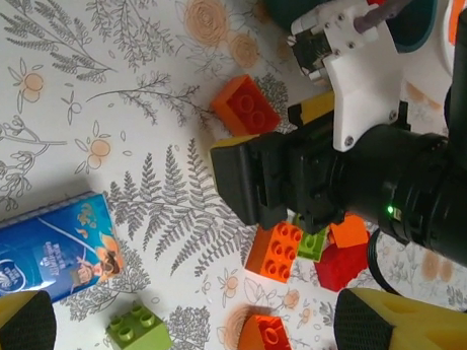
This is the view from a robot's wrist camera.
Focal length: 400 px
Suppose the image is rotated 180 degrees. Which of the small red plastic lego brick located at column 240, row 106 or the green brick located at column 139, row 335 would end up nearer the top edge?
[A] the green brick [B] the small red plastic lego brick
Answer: A
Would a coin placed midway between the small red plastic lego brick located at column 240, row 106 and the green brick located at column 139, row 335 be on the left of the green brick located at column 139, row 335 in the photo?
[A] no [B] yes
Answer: A
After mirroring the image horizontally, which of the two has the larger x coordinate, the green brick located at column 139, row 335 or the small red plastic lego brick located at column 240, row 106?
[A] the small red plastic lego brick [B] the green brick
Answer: B
